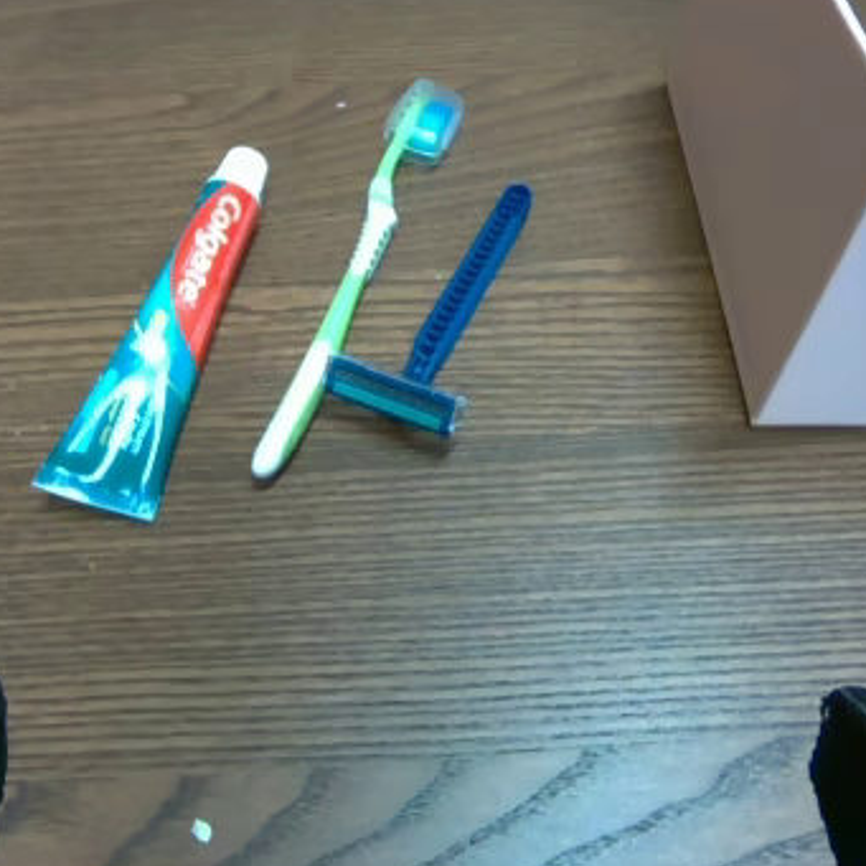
Which way is the toothpaste tube at [105, 468] from the gripper, left or right?
Answer: left
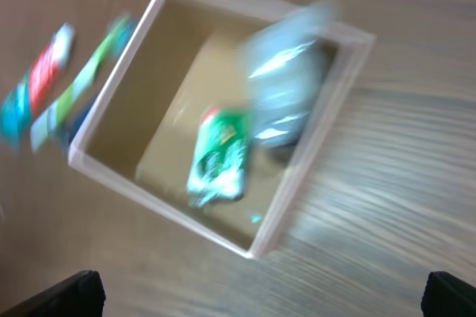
Which way is the green soap packet from the gripper, left or right?
Answer: left
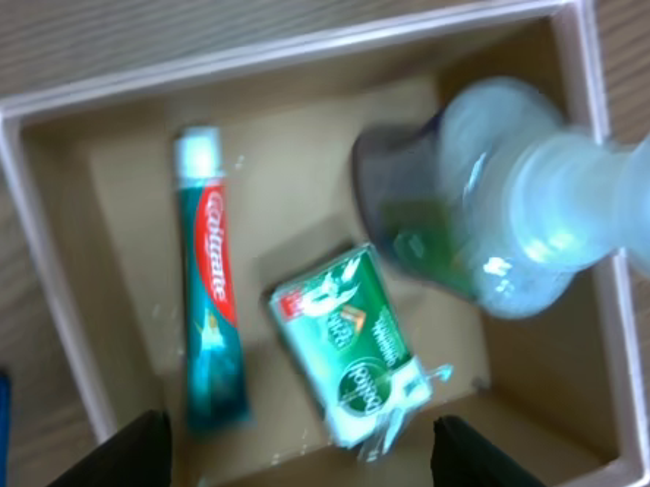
Which way is the green soap packet at [331, 312] from the gripper, left or right?
Answer: right
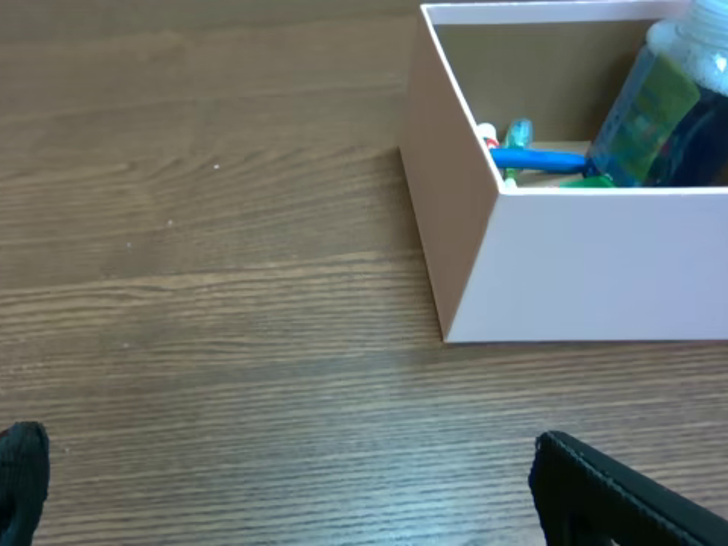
Which way is the bottle at [698, 93] from the gripper, left or right?
Answer: right
